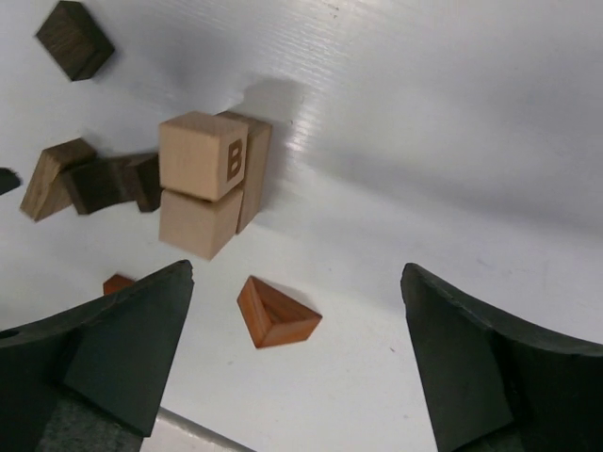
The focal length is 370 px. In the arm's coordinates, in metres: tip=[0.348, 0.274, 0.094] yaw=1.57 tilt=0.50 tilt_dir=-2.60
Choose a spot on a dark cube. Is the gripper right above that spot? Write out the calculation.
Dark cube: at (73, 40)
Spot straight below the gripper: (337, 198)
Error right in the picture ≈ -0.145 m
Error up in the picture ≈ 0.086 m
Picture right, in the arm's axes = (cos(yaw), sin(yaw)) = (cos(1.57), sin(1.57)) = (0.001, 1.000)
Picture up, in the arm's axes = (-sin(yaw), cos(yaw)) = (-1.000, 0.001)
Move = error right × picture right + error up × picture up = -0.145 × (0.001, 1.000) + 0.086 × (-1.000, 0.001) = (-0.086, -0.145) m
Target = tip + move = (0.348, 0.274) + (-0.086, -0.145) = (0.262, 0.129) m
Length of the move = √((-0.086)² + (-0.145)²) = 0.169 m
Lined up (within 0.02 m)? 0.169 ≥ 0.02, so no
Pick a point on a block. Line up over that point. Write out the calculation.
Block: at (202, 146)
Spot straight below the gripper: (337, 198)
Error right in the picture ≈ -0.047 m
Error up in the picture ≈ 0.043 m
Picture right, in the arm's axes = (cos(yaw), sin(yaw)) = (cos(1.57), sin(1.57)) = (0.001, 1.000)
Picture up, in the arm's axes = (-sin(yaw), cos(yaw)) = (-1.000, 0.001)
Move = error right × picture right + error up × picture up = -0.047 × (0.001, 1.000) + 0.043 × (-1.000, 0.001) = (-0.043, -0.047) m
Target = tip + move = (0.348, 0.274) + (-0.043, -0.047) = (0.305, 0.227) m
Length of the move = √((-0.043)² + (-0.047)²) = 0.064 m
Lined up before the move (within 0.02 m)? 0.064 ≥ 0.02, so no
